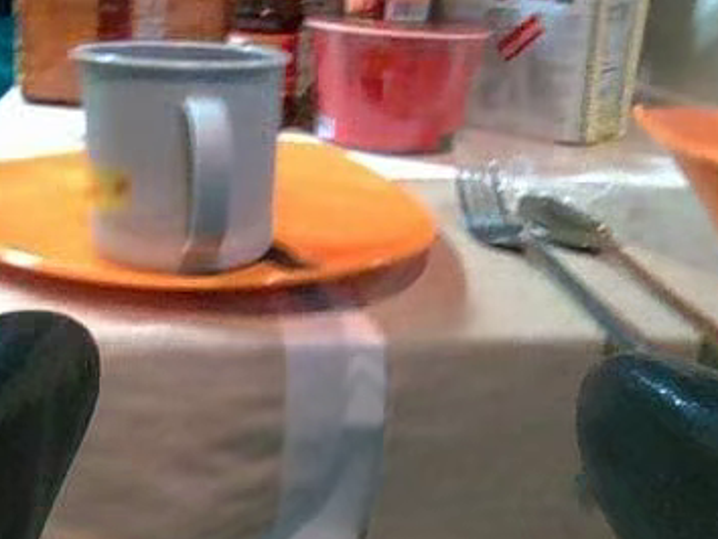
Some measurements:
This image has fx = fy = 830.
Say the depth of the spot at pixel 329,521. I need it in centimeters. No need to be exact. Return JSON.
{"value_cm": 35}
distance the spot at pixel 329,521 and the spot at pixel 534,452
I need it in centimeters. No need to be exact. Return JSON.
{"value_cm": 9}
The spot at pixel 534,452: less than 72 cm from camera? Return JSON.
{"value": true}
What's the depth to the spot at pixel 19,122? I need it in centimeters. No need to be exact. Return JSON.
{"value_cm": 60}
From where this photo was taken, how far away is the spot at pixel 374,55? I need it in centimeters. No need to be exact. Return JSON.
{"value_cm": 56}
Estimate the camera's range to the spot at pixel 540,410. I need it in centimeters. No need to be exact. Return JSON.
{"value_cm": 32}
